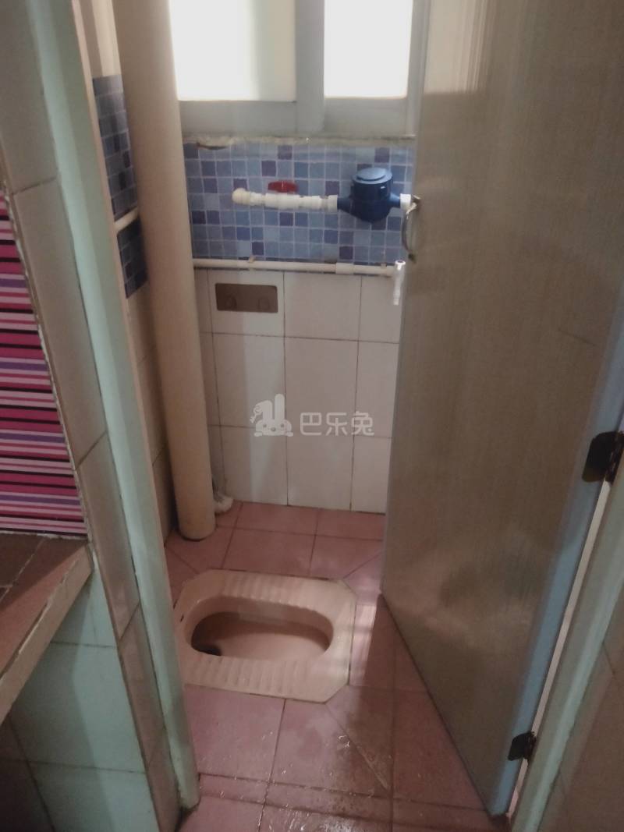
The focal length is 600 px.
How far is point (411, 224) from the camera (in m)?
1.095
